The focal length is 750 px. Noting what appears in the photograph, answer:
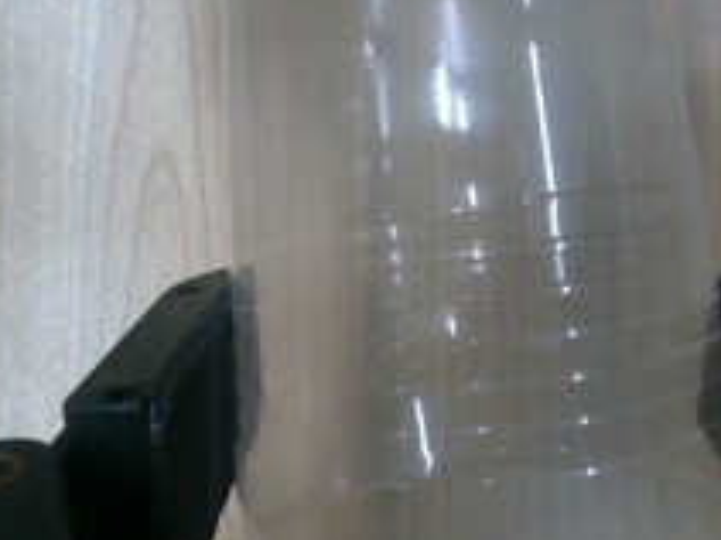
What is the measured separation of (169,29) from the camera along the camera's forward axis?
160 millimetres

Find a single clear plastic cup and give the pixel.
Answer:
(480, 302)

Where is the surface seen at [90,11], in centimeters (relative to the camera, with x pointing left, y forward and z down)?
(5.5, 15.8, -5.3)

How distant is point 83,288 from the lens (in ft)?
0.528

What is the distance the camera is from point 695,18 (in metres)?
0.168

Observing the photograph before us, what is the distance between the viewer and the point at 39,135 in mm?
159

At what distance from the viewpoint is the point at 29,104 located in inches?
6.23

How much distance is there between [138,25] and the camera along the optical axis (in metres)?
0.159

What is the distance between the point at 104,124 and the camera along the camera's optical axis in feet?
0.523

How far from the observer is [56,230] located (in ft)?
0.525

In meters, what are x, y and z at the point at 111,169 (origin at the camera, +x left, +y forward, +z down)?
(0.052, 0.160, -0.021)
